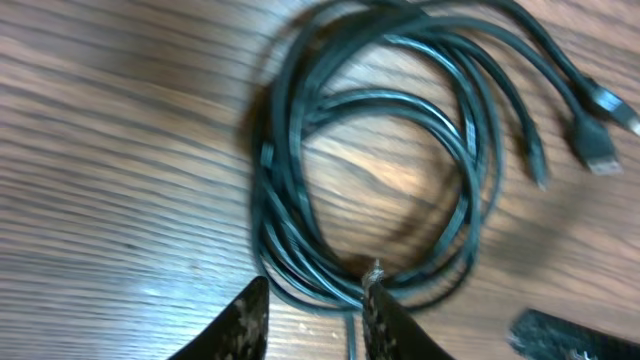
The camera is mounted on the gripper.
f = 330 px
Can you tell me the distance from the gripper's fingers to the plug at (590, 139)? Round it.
About 17 cm.
